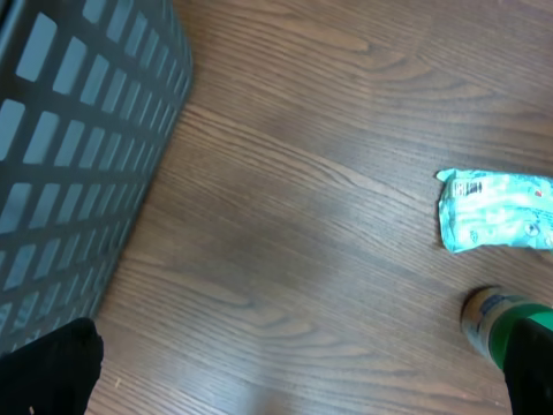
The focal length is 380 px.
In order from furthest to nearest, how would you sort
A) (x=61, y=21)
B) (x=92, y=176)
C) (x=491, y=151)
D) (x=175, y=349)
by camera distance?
(x=175, y=349) > (x=491, y=151) > (x=92, y=176) > (x=61, y=21)

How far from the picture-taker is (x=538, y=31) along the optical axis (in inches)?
13.96

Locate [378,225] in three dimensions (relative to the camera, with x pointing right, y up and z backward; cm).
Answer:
(10.2, -1.8, -37.3)

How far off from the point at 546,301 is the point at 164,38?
0.42 meters

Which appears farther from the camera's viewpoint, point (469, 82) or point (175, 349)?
point (175, 349)

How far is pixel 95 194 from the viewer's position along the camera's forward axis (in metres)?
0.25

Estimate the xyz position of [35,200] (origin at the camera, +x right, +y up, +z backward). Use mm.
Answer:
(-122, 4, -191)

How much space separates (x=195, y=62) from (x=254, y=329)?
11.09 inches

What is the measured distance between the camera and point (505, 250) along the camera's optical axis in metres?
0.36

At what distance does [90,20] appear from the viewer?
17.6 cm

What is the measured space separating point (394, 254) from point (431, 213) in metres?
0.05

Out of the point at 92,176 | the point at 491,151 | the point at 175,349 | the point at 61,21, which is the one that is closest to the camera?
the point at 61,21

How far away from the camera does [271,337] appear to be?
387 mm

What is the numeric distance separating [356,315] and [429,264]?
3.50 inches

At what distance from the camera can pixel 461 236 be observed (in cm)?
34.5

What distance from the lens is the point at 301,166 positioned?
379 mm

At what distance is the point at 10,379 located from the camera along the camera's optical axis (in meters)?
0.07

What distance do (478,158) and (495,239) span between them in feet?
0.27

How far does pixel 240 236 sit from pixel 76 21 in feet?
0.83

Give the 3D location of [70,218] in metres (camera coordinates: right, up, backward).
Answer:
(-0.128, -0.007, -0.235)

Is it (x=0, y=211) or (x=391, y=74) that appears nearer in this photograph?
(x=0, y=211)

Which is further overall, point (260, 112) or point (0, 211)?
point (260, 112)

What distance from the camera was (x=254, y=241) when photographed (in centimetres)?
38.6
